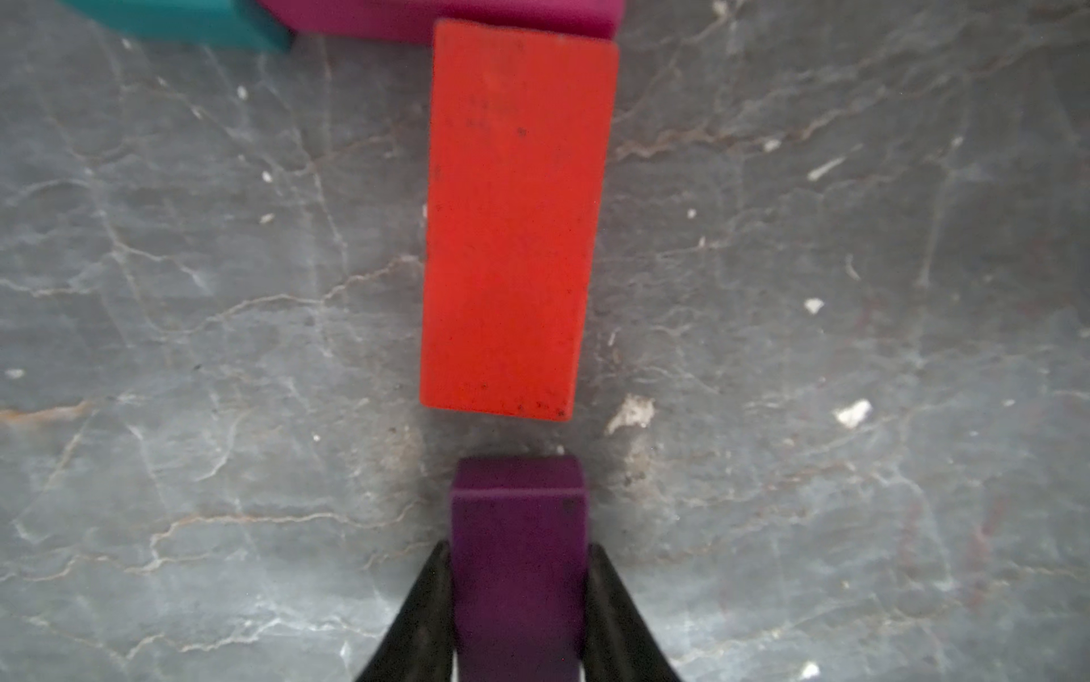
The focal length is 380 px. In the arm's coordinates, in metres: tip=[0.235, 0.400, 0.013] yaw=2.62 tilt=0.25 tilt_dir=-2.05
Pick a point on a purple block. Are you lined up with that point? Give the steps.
Purple block: pixel (519, 560)
Going straight down, the gripper lands at: (531, 560)
Error right in the picture ≈ -0.003 m
Error up in the picture ≈ 0.013 m
Picture right, in the arm's axes = (cos(yaw), sin(yaw)) = (cos(2.62), sin(2.62)) = (-0.867, 0.498)
Picture up, in the arm's axes = (-sin(yaw), cos(yaw)) = (-0.498, -0.867)
Move = error right × picture right + error up × picture up = -0.003 × (-0.867, 0.498) + 0.013 × (-0.498, -0.867) = (-0.004, -0.013) m
New position = tip + move = (0.235, 0.400) + (-0.004, -0.013) = (0.231, 0.387) m
Distance to move = √((-0.004)² + (-0.013)²) = 0.014 m
Lined up (within 0.02 m)? 0.014 < 0.02, so yes
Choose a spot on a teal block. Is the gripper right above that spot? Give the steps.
Teal block: pixel (177, 23)
Going straight down, the gripper lands at: (531, 560)
Error right in the picture ≈ -0.062 m
Error up in the picture ≈ 0.105 m
Picture right, in the arm's axes = (cos(yaw), sin(yaw)) = (cos(2.62), sin(2.62)) = (-0.867, 0.498)
Picture up, in the arm's axes = (-sin(yaw), cos(yaw)) = (-0.498, -0.867)
Move = error right × picture right + error up × picture up = -0.062 × (-0.867, 0.498) + 0.105 × (-0.498, -0.867) = (0.001, -0.122) m
New position = tip + move = (0.235, 0.400) + (0.001, -0.122) = (0.236, 0.278) m
Distance to move = √(0.001² + (-0.122)²) = 0.122 m
Lined up (within 0.02 m)? 0.122 ≥ 0.02, so no
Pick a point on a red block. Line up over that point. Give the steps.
Red block: pixel (512, 217)
Going straight down, the gripper lands at: (531, 560)
Error right in the picture ≈ -0.004 m
Error up in the picture ≈ 0.075 m
Picture right, in the arm's axes = (cos(yaw), sin(yaw)) = (cos(2.62), sin(2.62)) = (-0.867, 0.498)
Picture up, in the arm's axes = (-sin(yaw), cos(yaw)) = (-0.498, -0.867)
Move = error right × picture right + error up × picture up = -0.004 × (-0.867, 0.498) + 0.075 × (-0.498, -0.867) = (-0.034, -0.067) m
New position = tip + move = (0.235, 0.400) + (-0.034, -0.067) = (0.201, 0.333) m
Distance to move = √((-0.034)² + (-0.067)²) = 0.075 m
Lined up already (within 0.02 m)? 0.075 ≥ 0.02, so no
